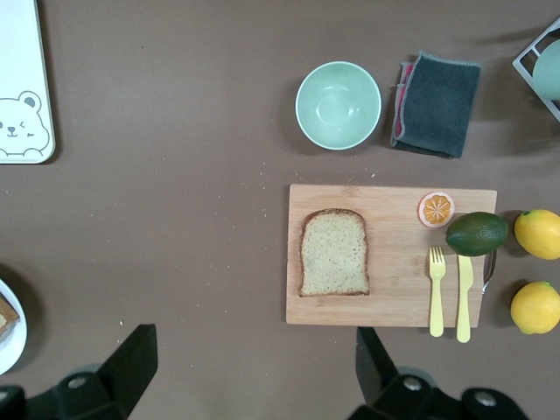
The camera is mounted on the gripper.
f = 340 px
| the white plate near (18, 332) range from camera | 56.8 cm. |
| the pale green bowl physical width | 11.8 cm. |
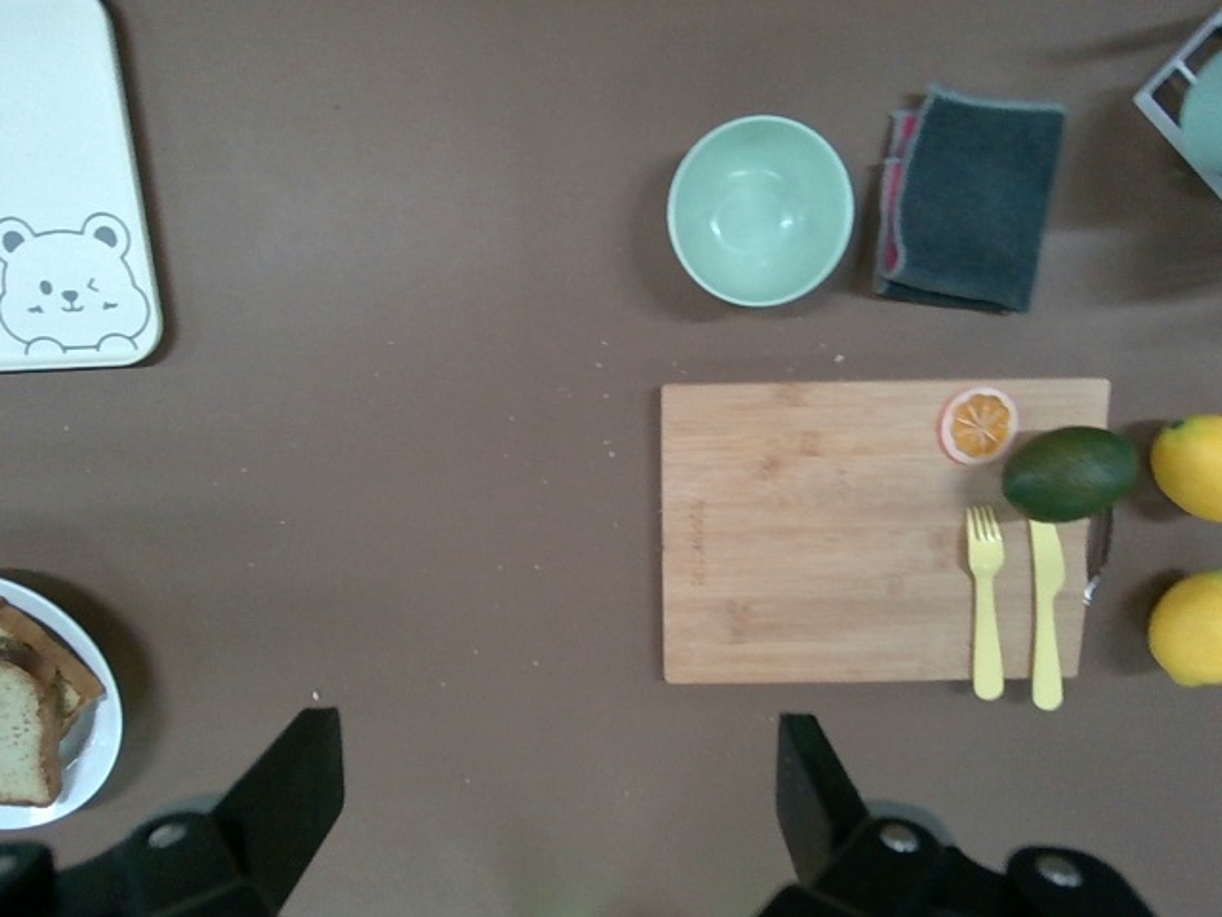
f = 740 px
| the pale green bowl near (760, 191) range from camera | 51.2 cm. |
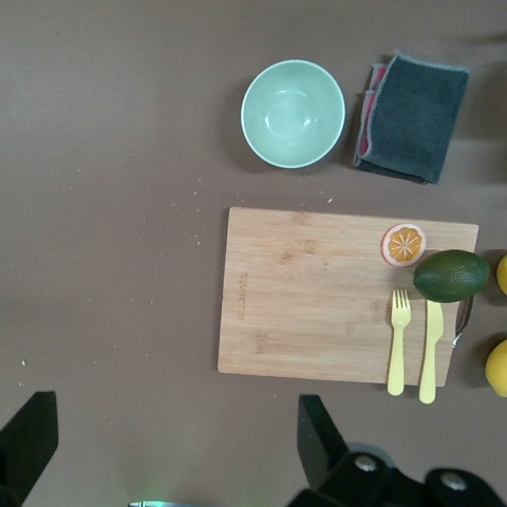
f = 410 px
| the cutting board near (310, 282) range from camera | 55.4 cm. |
